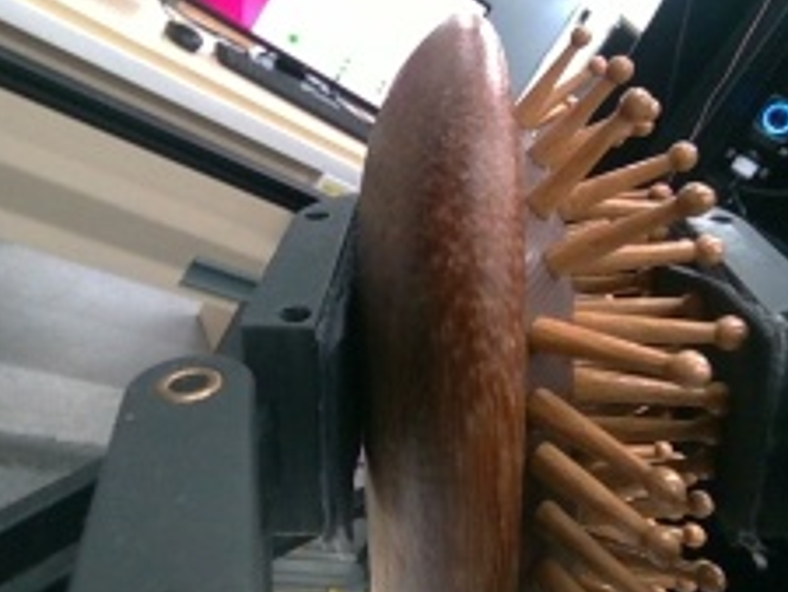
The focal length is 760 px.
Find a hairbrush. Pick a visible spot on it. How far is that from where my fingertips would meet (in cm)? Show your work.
Where the fingertips would meet: pixel (500, 264), depth ≈ 11.4 cm
Hairbrush: pixel (446, 373), depth ≈ 7.5 cm
Ahead = object depth - fingertip depth = 7.5 - 11.4 = -3.9 cm
Right of the fingertips ≈ -0.9 cm
Down from the fingertips ≈ 0.8 cm
Straight-line distance = sqrt(ahead^2 + right^2 + down^2) = sqrt((-3.9)^2 + (-0.9)^2 + 0.8^2) = 4.1 cm
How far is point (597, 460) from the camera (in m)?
0.082
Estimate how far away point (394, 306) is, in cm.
8.0
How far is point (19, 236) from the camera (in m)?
1.307
